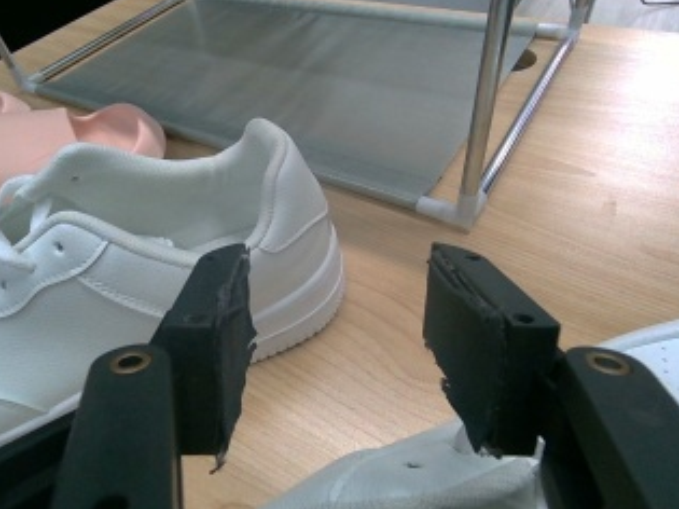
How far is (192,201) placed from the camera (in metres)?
0.236

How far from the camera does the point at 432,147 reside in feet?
1.112

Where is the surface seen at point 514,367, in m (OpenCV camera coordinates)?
(0.027, 0.018, 0.076)

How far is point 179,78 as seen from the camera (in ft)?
1.456

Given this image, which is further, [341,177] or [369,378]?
[341,177]

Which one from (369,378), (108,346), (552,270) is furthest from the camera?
(552,270)

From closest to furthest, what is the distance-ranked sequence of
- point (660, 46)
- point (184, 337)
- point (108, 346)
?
point (184, 337) < point (108, 346) < point (660, 46)

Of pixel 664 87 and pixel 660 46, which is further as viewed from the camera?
pixel 660 46

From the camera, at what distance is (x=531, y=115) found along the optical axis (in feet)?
1.154

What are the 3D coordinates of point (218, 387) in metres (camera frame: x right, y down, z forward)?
(-0.019, 0.021, 0.073)

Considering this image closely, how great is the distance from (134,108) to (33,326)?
0.703 feet

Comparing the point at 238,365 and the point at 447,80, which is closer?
the point at 238,365

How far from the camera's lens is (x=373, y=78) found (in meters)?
0.409

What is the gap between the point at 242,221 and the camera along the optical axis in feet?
0.814

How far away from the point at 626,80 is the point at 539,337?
388 mm

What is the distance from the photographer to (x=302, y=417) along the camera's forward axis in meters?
0.218

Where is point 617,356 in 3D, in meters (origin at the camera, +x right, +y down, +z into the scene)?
(0.041, 0.015, 0.073)

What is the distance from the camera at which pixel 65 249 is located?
16.7cm

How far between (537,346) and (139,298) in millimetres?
152

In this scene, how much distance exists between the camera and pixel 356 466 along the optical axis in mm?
109

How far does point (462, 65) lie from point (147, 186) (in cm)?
30.0

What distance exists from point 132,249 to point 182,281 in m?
0.023
